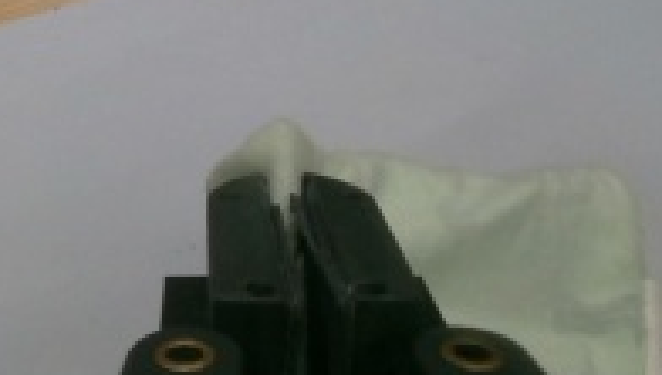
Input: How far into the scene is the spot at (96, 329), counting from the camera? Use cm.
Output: roughly 25.3 cm
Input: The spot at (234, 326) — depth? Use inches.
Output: roughly 3.1 in
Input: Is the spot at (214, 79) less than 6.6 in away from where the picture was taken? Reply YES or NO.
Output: NO
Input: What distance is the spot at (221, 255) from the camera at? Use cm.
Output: roughly 8.7 cm
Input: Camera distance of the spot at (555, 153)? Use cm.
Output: roughly 36.6 cm
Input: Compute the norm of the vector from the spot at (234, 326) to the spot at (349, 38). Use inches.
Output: roughly 13.3 in
